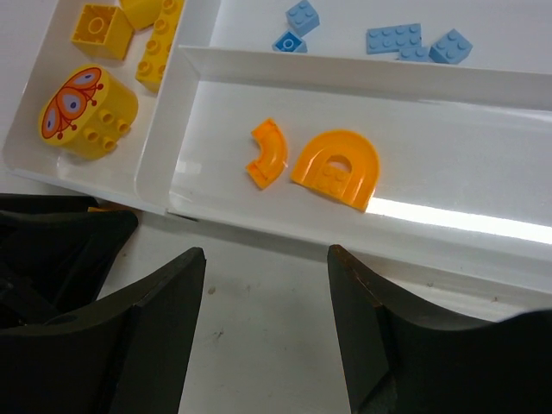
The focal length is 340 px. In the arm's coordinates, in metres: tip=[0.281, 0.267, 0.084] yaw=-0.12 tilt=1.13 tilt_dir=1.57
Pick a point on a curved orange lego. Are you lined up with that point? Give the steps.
Curved orange lego: pixel (349, 185)
Going straight down, the gripper lands at: (294, 264)
Offset right in the picture ≈ 0.035 m
Offset up in the picture ≈ 0.043 m
Picture right, in the arm's axes = (cos(yaw), sin(yaw)) = (cos(-0.12), sin(-0.12)) = (0.993, -0.120)
Picture up, in the arm's axes = (-sin(yaw), cos(yaw)) = (0.120, 0.993)
Move = offset right × picture right + offset up × picture up = 0.035 × (0.993, -0.120) + 0.043 × (0.120, 0.993) = (0.040, 0.038) m
Goal = tip + move = (0.281, 0.267) + (0.040, 0.038) = (0.321, 0.305) m
Distance to move = √(0.040² + 0.038²) = 0.055 m
Lined up (within 0.02 m)? 0.055 ≥ 0.02, so no
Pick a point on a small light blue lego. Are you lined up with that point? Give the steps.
Small light blue lego: pixel (453, 47)
Going straight down, the gripper lands at: (294, 264)
Offset right in the picture ≈ 0.099 m
Offset up in the picture ≈ 0.118 m
Picture right, in the arm's axes = (cos(yaw), sin(yaw)) = (cos(-0.12), sin(-0.12)) = (0.993, -0.120)
Picture up, in the arm's axes = (-sin(yaw), cos(yaw)) = (0.120, 0.993)
Move = offset right × picture right + offset up × picture up = 0.099 × (0.993, -0.120) + 0.118 × (0.120, 0.993) = (0.112, 0.105) m
Goal = tip + move = (0.281, 0.267) + (0.112, 0.105) = (0.393, 0.372) m
Distance to move = √(0.112² + 0.105²) = 0.154 m
Lined up (within 0.02 m)? 0.154 ≥ 0.02, so no
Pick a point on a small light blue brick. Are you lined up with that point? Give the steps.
Small light blue brick: pixel (388, 39)
Going straight down, the gripper lands at: (294, 264)
Offset right in the picture ≈ 0.064 m
Offset up in the picture ≈ 0.134 m
Picture right, in the arm's axes = (cos(yaw), sin(yaw)) = (cos(-0.12), sin(-0.12)) = (0.993, -0.120)
Picture up, in the arm's axes = (-sin(yaw), cos(yaw)) = (0.120, 0.993)
Move = offset right × picture right + offset up × picture up = 0.064 × (0.993, -0.120) + 0.134 × (0.120, 0.993) = (0.080, 0.125) m
Goal = tip + move = (0.281, 0.267) + (0.080, 0.125) = (0.361, 0.392) m
Distance to move = √(0.080² + 0.125²) = 0.148 m
Lined up (within 0.02 m)? 0.148 ≥ 0.02, so no
